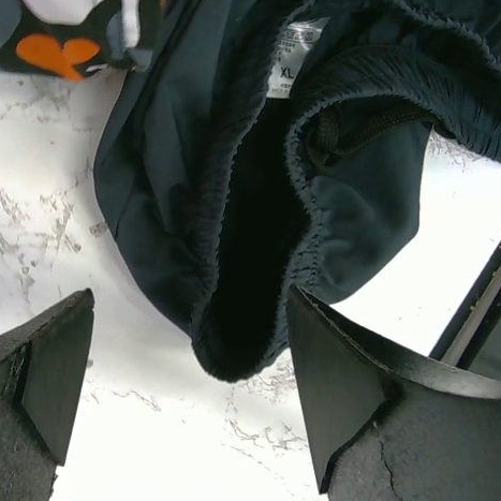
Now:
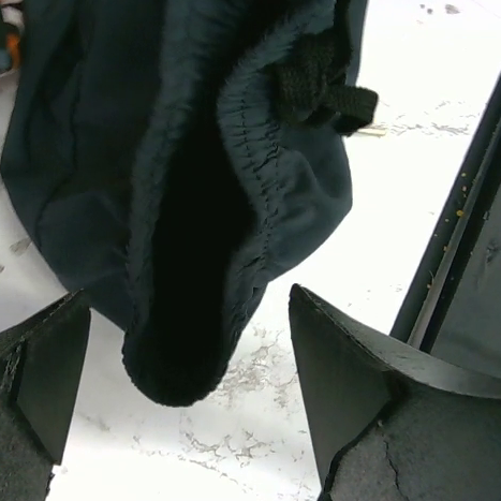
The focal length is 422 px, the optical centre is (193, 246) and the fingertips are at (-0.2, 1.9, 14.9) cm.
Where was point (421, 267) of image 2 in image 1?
[471, 291]
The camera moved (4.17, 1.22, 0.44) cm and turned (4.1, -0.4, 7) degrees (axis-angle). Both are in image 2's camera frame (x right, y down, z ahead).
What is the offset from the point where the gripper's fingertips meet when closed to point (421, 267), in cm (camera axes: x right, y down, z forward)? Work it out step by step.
Match in image 1: (471, 291)
Lens distortion: small
Corrected for the turn = (471, 291) rotated by (-4.1, 0.4, -7) degrees = (483, 287)
Parallax in x = 483 - 421 = 62 px
Pixels from centre = 483 - 193 = 290 px
Depth = (focal length · move right - pixels from centre · move ahead) / parallax = (422 · 4.17 - 290 · 0.44) / 62 = (1759.74 - 127.6) / 62 = 1632.14 / 62 = 26.3 cm
Right of the camera = (x - centre x) · depth / focal length = (421 - 193) · 26.3 / 422 = 14.2 cm
Down from the camera = (y - centre y) · depth / focal length = (267 - 246) · 26.3 / 422 = 1.3 cm
From the fingertips = (right, down, depth) - fingertips = (14.2, 1.3, 26.3) - (-0.2, 1.9, 14.9) = (14.4, -0.6, 11.4) cm
Between the fingers? no
